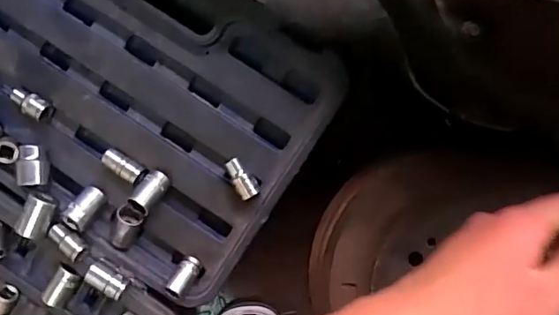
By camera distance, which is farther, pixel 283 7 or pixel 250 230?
pixel 283 7

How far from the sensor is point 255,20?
0.447 m

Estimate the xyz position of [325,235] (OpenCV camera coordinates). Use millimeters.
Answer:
(43, 74, 466)

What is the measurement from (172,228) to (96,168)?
0.311ft

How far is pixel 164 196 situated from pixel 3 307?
7.68 inches

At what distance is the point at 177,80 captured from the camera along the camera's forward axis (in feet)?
1.531

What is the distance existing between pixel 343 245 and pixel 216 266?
122mm

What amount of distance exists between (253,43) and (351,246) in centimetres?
20.5

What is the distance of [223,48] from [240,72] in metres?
0.027

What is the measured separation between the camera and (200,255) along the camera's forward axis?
1.539 feet

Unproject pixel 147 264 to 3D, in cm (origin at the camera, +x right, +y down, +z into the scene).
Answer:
(-12.9, 10.5, 46.8)

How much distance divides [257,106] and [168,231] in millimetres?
150

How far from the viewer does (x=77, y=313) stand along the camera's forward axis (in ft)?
1.539

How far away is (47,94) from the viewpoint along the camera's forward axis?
47.4 centimetres

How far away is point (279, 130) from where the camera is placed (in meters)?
0.461

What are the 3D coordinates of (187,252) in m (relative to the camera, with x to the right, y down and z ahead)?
(-0.090, 0.093, 0.469)

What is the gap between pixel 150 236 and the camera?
47.9cm

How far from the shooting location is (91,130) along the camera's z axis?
470 mm

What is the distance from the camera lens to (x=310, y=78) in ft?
1.471
